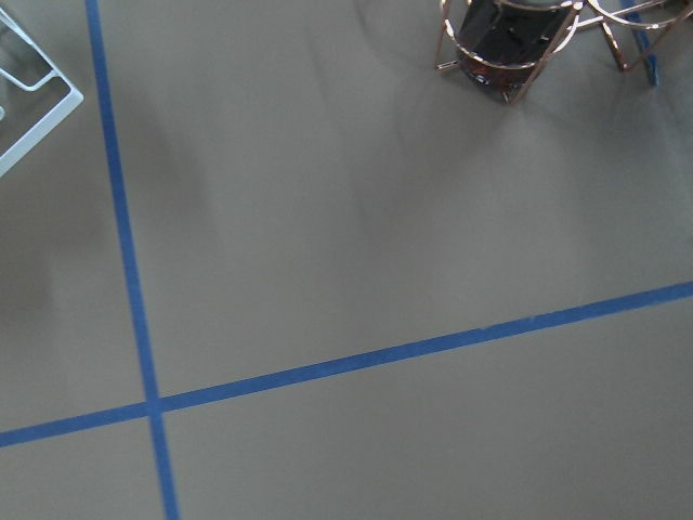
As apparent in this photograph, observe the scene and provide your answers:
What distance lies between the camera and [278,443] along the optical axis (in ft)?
1.117

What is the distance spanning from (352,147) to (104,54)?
0.685 feet

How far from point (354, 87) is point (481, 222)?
5.39 inches

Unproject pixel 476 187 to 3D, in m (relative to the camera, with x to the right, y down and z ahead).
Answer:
(0.092, -0.053, 0.358)

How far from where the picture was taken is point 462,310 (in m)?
0.346

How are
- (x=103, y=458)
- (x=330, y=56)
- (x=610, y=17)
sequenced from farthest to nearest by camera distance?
(x=330, y=56) > (x=103, y=458) > (x=610, y=17)

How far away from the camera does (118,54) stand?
39.0 cm

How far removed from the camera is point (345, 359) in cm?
34.6

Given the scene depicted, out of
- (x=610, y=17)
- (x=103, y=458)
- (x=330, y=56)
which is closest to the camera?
(x=610, y=17)

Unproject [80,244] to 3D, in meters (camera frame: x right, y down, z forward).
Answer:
(-0.195, -0.014, 0.369)

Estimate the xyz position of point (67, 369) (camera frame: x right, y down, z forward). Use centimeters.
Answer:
(-19.8, 7.6, 35.6)

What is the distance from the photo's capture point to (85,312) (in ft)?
1.186

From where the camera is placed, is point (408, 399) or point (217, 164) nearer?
point (408, 399)

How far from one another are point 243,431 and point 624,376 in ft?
0.846

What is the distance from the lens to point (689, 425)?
0.327 meters

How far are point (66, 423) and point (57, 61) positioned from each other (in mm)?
274

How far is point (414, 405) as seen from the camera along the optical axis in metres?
0.339

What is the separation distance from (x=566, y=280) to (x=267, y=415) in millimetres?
224

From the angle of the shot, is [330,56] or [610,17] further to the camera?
[330,56]

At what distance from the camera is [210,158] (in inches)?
14.67

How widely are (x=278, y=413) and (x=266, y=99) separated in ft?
0.748

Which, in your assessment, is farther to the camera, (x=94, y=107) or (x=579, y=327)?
(x=94, y=107)

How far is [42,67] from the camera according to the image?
0.389m
